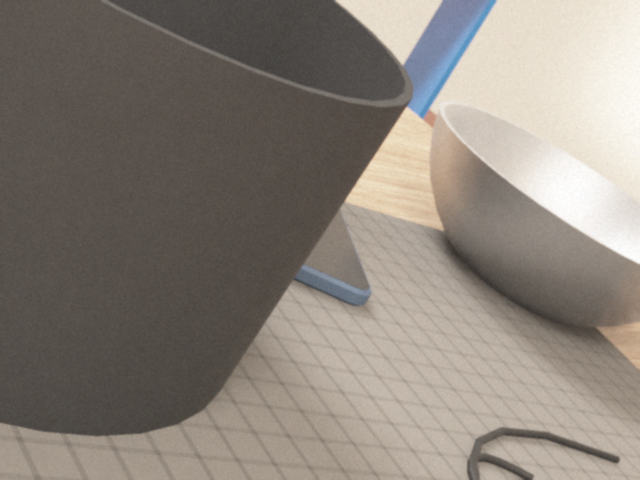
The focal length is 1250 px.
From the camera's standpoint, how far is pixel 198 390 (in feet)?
1.22

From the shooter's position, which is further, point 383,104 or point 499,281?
point 499,281

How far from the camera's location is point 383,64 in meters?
0.41

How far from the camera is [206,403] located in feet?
1.27

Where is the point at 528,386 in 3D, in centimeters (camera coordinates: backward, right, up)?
(-56.3, 9.4, -6.6)

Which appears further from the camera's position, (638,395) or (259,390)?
(638,395)

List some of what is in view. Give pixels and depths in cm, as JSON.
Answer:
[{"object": "bowl", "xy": [527, 231], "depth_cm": 60.6}]

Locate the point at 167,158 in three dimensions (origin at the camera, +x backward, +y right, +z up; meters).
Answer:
(-0.302, -0.037, 0.020)

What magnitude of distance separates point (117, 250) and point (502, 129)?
46.4 cm

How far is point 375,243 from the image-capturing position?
0.62 m

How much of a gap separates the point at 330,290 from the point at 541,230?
0.13m

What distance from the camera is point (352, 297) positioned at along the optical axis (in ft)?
1.74

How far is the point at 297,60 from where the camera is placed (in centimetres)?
45.0

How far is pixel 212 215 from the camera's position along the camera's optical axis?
31.8 cm

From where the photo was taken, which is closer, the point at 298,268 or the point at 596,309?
the point at 298,268

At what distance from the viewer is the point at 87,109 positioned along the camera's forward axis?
0.952ft

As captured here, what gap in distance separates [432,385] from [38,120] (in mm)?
257

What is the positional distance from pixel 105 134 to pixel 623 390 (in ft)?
1.33
